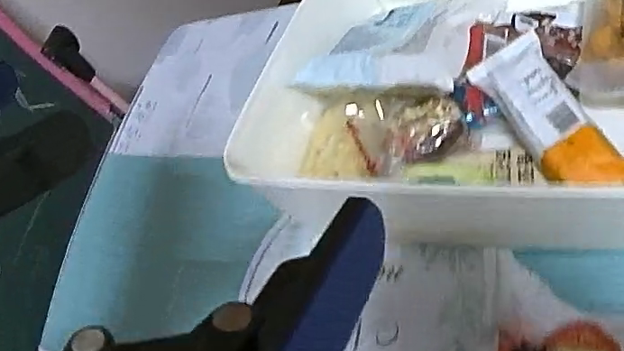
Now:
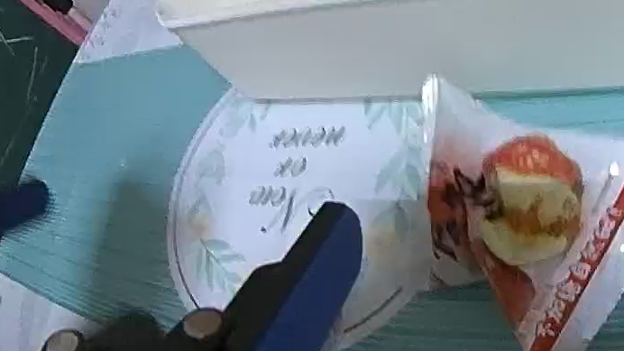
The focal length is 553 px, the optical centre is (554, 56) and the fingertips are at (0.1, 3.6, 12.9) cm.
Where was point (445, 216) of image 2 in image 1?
out of view
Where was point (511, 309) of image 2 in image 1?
out of view
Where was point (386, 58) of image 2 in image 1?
[446, 228]
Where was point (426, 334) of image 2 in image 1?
out of view
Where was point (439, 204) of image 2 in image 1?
out of view
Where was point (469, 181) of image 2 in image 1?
[533, 349]
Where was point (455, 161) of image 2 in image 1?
[522, 335]
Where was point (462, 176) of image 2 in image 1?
[527, 346]
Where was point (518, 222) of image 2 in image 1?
out of view
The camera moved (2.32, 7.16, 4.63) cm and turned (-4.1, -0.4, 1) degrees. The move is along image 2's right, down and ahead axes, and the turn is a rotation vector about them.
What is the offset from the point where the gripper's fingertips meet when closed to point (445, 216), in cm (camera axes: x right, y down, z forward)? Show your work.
In image 1: out of view, so can't triangulate
Depth by eye: about 18.7 cm
Right of the camera: about -3.9 cm
Down from the camera: about 5.7 cm
Offset = (right, down, depth) - fingertips = (-3.9, 5.7, 18.7) - (0.1, 3.6, 12.9) = (-4.0, 2.1, 5.8) cm
Between the fingers? no
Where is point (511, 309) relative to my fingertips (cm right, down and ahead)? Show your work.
In image 1: out of view, so can't triangulate
Depth by eye: about 17.3 cm
Right of the camera: about -1.5 cm
Down from the camera: about 8.6 cm
Offset = (right, down, depth) - fingertips = (-1.5, 8.6, 17.3) - (0.1, 3.6, 12.9) = (-1.6, 5.0, 4.4) cm
Between the fingers? no
